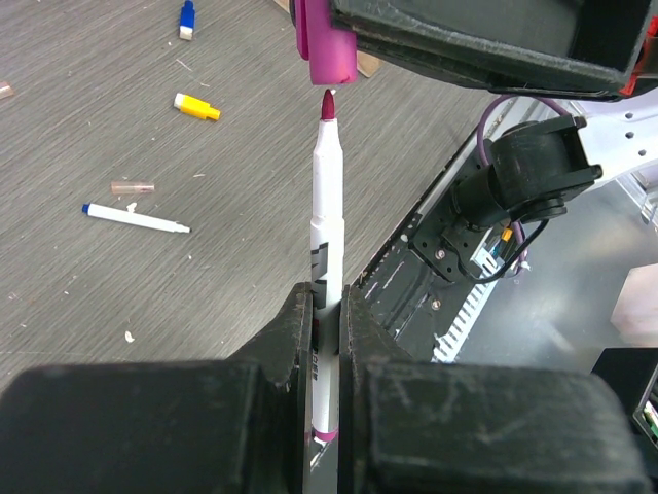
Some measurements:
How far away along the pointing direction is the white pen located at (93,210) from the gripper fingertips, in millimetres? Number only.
144
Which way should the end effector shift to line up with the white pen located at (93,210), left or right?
left
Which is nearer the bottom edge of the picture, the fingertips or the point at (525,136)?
the fingertips
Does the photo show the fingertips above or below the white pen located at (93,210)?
below
